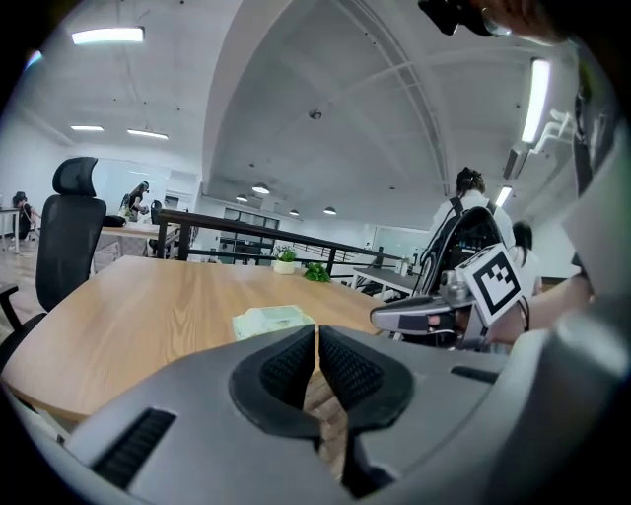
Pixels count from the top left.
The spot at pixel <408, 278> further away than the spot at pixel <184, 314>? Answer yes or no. yes
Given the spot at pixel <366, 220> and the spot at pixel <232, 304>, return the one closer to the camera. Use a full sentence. In the depth comparison of the spot at pixel <366, 220> and the spot at pixel <232, 304>, the closer one is the spot at pixel <232, 304>.
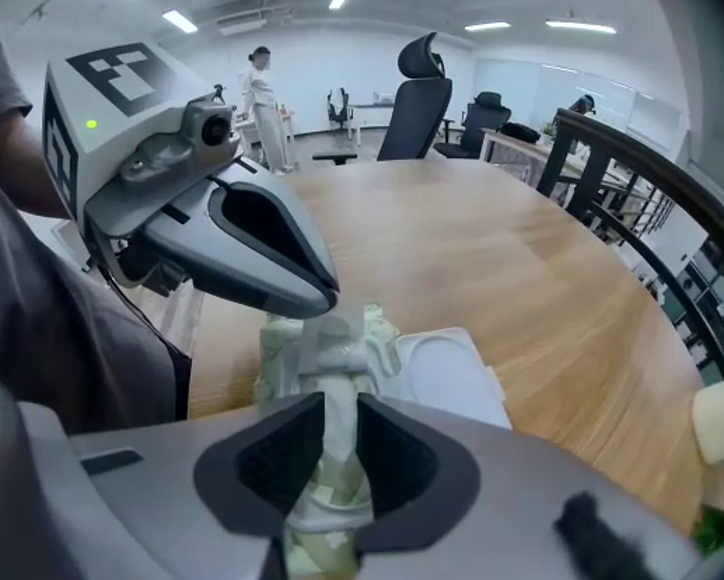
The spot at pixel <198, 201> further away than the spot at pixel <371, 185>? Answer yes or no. no
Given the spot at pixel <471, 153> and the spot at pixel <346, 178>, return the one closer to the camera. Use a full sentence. In the depth comparison of the spot at pixel <471, 153> and the spot at pixel <346, 178>, the closer one is the spot at pixel <346, 178>.
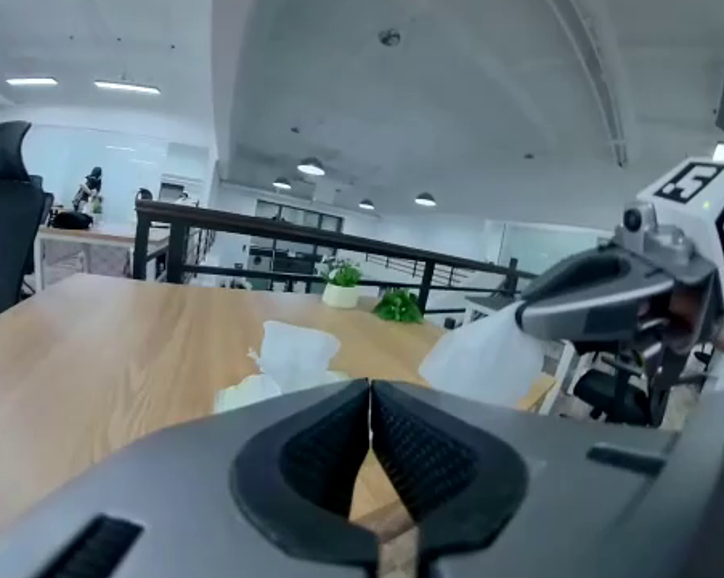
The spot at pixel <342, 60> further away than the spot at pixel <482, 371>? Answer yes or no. yes
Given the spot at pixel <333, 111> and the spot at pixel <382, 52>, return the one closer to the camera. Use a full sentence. In the depth comparison of the spot at pixel <333, 111> and the spot at pixel <382, 52>, the closer one is the spot at pixel <382, 52>.
